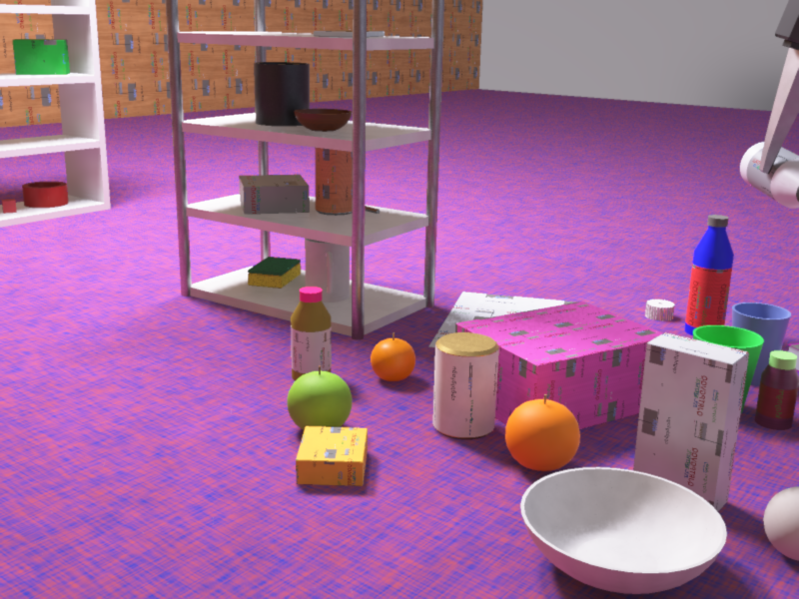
Find out if the bottle at (x=778, y=391) is farther than 44 centimetres from the camera
Reply YES or NO.
YES
what's the real distance the can at (x=465, y=385) to the bottle at (x=778, y=391)
(Unit: centimetres) Number only.
38.4
need distance the phone at (x=346, y=33) to the mug at (x=281, y=92)
(Unit: centimetres) Number only.
17.4
How far into the scene is the spot at pixel (x=289, y=122), counting from the camera in centimetres? Number only.
146.1
